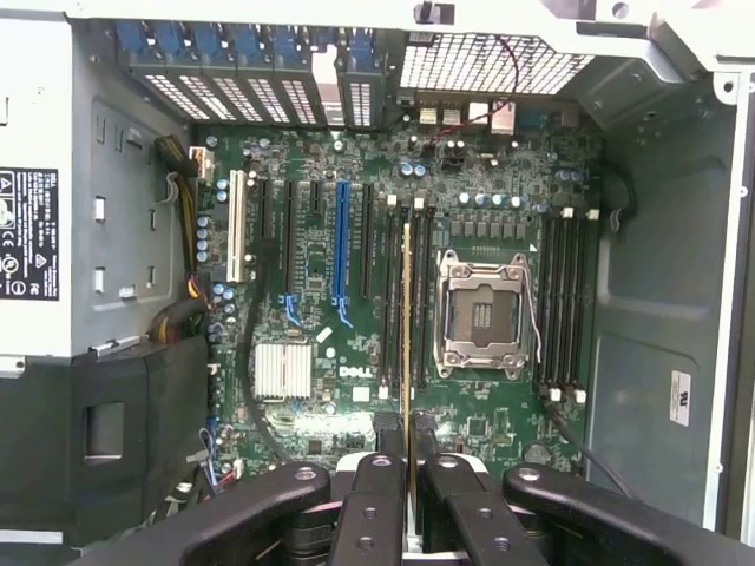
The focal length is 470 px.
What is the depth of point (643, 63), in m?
0.236
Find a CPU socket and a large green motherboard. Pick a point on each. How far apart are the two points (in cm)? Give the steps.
CPU socket: at (480, 307), depth ~ 37.1 cm
Large green motherboard: at (488, 203), depth ~ 36.9 cm
Offset across the image ~ 8.3 cm
Depth offset = 37.1 - 36.9 = 0.2 cm
Distance = sqrt(offset across the image**2 + depth offset**2) = sqrt(8.3**2 + 0.2**2) = 8.3 cm
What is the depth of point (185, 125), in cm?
35.1
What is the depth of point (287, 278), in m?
0.368
